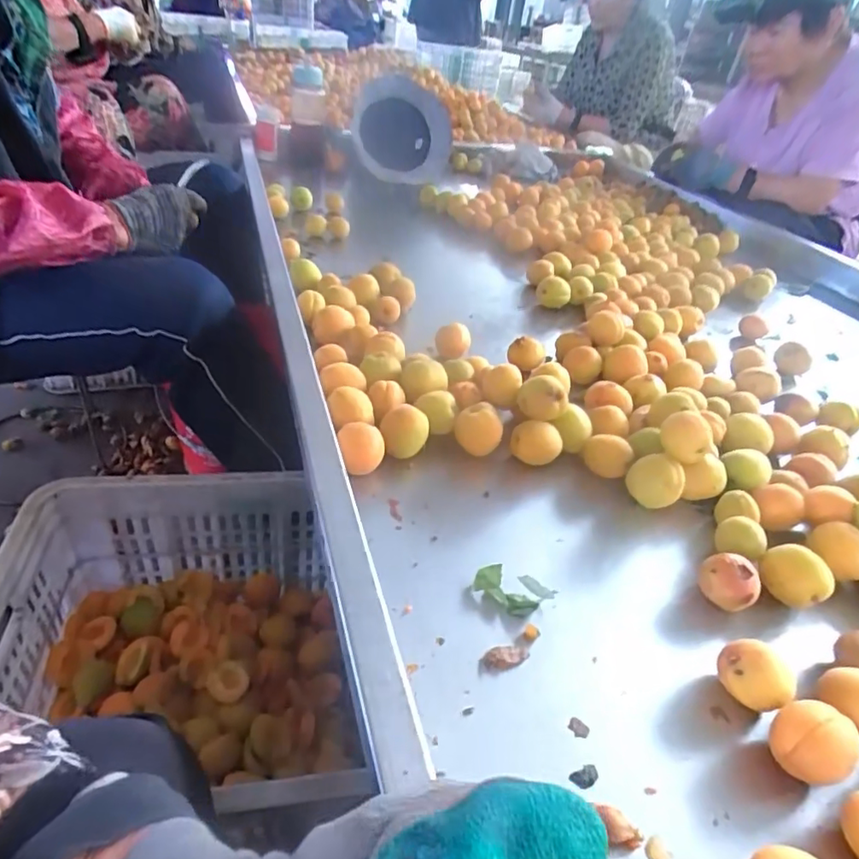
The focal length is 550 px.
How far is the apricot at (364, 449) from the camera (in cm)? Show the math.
Edge pixels: (361, 422), (361, 476)
True size: about 4.8 cm
Size in the image = 476 - 422 = 54 px
Distance from the camera = focal length * true size / size in the image = 550 * 4.8 / 54 = 48.9 cm
